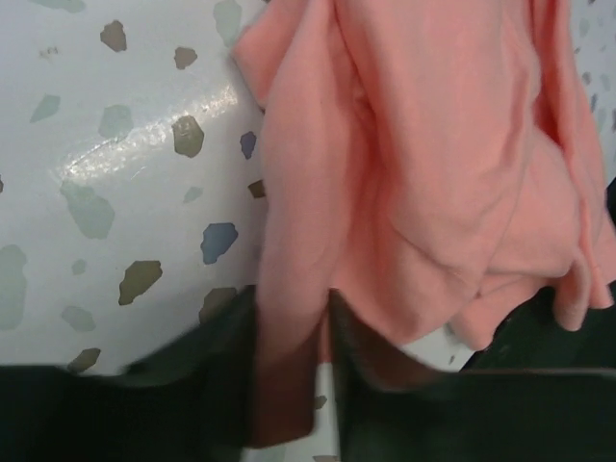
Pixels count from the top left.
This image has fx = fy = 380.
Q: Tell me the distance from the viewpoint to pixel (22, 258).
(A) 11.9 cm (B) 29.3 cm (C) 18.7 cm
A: A
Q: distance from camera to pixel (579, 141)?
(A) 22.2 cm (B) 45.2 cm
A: A
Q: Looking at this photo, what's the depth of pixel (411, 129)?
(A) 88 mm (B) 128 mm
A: B
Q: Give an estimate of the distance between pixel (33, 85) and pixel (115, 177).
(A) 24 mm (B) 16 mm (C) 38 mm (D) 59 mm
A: C
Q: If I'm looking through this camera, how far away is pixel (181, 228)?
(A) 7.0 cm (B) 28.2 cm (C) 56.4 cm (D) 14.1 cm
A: D
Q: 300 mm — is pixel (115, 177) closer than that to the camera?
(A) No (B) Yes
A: B
